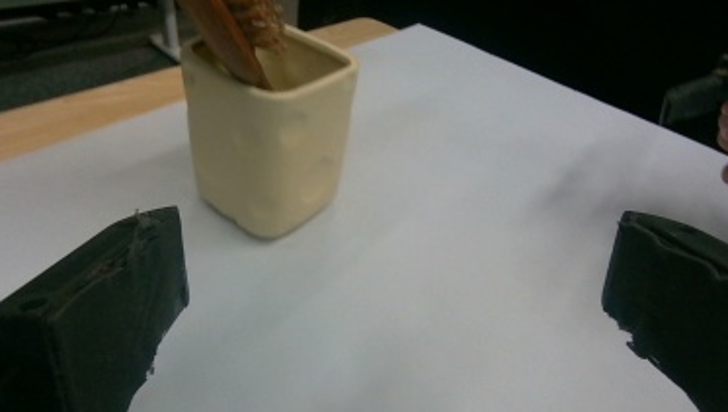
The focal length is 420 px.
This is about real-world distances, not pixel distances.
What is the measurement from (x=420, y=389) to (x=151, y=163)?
25.1cm

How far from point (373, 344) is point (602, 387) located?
0.136 m

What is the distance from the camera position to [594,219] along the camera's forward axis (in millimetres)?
366

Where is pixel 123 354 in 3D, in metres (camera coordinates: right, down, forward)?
(-0.039, 0.024, 0.067)

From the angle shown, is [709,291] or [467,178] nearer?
[709,291]

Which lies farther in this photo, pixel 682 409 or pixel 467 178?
pixel 467 178

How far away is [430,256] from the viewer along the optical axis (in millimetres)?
298

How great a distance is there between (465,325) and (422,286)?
3.6 cm

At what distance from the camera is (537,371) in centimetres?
24.6

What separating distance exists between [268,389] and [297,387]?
0.015 m

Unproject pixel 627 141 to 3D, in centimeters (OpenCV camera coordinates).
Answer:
(30.0, -7.4, 48.7)

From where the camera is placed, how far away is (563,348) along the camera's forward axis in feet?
0.859

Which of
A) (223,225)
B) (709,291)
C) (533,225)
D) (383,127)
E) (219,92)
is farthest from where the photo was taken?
(383,127)

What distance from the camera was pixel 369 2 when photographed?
1444 mm

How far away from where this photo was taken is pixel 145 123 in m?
0.352

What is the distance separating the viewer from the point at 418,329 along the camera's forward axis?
0.253 metres

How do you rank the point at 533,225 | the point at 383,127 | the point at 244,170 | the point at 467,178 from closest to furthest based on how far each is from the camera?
the point at 244,170 → the point at 533,225 → the point at 467,178 → the point at 383,127

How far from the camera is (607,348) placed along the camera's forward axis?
10.56 inches

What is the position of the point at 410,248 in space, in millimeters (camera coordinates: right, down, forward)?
(33, 30, 300)

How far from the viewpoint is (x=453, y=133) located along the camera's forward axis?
43.0 centimetres

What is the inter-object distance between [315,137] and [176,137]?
164 mm

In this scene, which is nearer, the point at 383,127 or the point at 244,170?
the point at 244,170

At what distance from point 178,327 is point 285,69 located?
17.7 cm
